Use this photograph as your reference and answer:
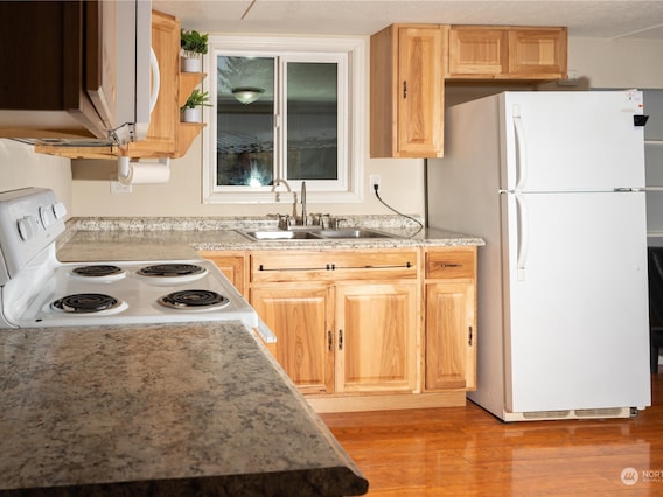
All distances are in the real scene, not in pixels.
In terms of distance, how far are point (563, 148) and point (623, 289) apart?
780 mm

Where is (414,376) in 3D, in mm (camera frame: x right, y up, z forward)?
(436, -667, 4198)

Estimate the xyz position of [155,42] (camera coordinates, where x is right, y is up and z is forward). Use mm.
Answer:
(-842, 988, 3860)

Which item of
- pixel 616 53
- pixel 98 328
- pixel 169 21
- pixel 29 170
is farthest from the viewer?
pixel 616 53

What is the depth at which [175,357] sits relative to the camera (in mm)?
1496

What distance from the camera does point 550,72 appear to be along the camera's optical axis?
4.56 meters

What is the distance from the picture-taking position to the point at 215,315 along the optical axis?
1.93 metres

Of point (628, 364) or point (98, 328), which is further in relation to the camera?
point (628, 364)

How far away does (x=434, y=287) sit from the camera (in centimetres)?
419

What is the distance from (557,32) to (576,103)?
76 centimetres

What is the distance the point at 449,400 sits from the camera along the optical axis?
4.35 m

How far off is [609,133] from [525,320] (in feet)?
3.36

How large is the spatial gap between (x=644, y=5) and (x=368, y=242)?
1.83 m

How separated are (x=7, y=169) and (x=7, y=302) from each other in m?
0.59

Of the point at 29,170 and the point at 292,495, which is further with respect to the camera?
the point at 29,170

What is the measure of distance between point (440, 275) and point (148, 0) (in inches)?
118

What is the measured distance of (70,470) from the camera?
0.89 m

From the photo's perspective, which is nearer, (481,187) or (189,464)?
(189,464)

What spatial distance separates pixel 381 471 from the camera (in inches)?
131

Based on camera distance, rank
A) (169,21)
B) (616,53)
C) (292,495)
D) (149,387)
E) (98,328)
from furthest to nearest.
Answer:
(616,53)
(169,21)
(98,328)
(149,387)
(292,495)

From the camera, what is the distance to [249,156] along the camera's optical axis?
4791mm

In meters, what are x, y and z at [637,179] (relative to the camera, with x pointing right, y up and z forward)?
(1.54, 0.35, 4.03)

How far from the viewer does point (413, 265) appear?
4159 mm
